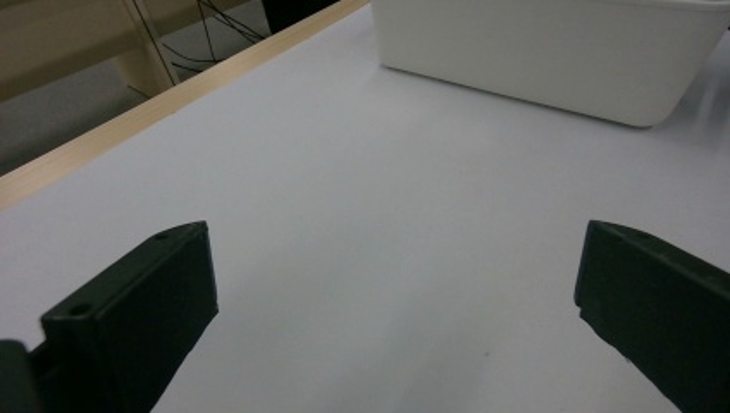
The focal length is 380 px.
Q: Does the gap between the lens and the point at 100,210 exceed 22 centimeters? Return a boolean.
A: true
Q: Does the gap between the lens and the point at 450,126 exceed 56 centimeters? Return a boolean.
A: false
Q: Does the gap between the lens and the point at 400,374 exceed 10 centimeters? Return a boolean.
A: true
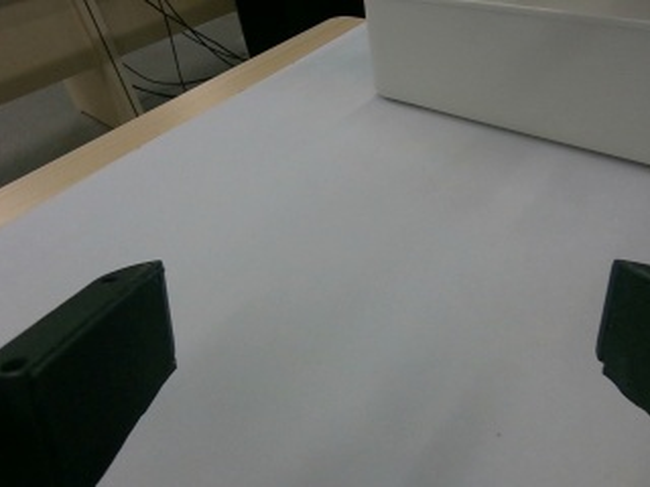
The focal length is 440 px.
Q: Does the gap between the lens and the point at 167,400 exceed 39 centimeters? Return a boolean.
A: false
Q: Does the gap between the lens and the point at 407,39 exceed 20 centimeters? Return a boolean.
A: true
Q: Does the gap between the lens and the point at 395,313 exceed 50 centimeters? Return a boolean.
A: false
